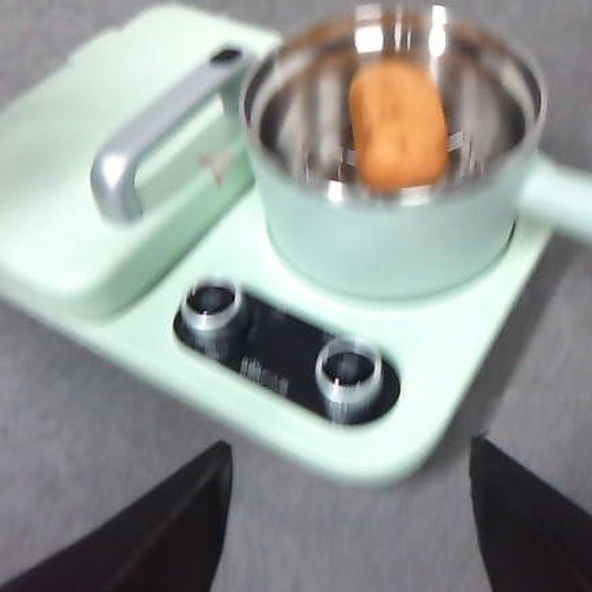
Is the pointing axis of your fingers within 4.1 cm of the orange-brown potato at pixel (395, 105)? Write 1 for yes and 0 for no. 0
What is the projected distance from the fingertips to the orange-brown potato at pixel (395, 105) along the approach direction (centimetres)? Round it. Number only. 23
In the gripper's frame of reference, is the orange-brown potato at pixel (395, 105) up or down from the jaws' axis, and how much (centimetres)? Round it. 6 up
